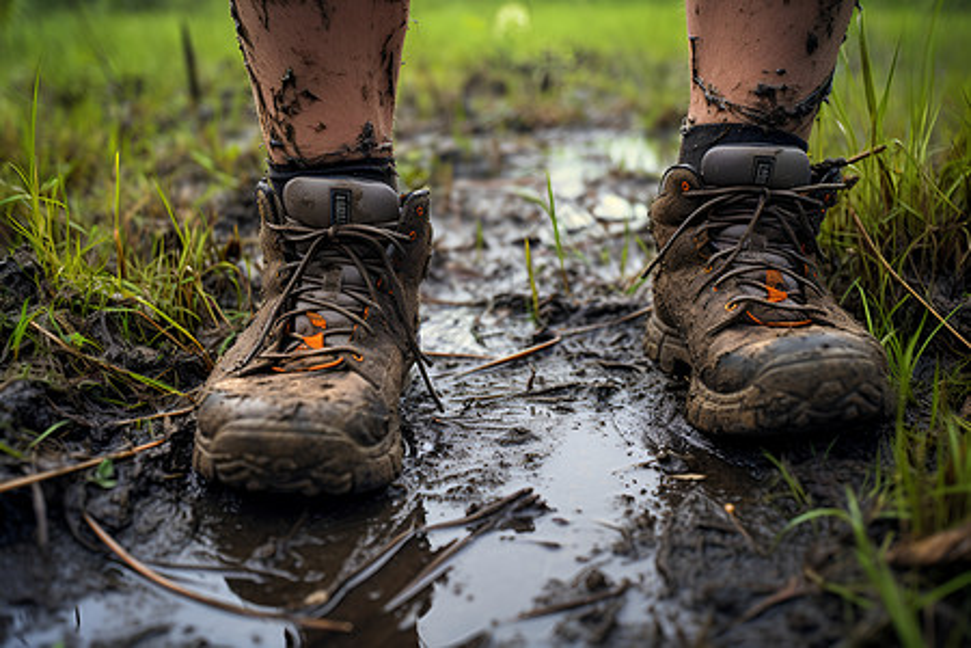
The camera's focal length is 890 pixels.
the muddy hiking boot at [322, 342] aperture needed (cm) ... 11
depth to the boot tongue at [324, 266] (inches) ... 23
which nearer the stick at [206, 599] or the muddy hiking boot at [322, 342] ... stick
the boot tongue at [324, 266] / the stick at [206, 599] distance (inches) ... 9
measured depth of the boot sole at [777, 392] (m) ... 0.51
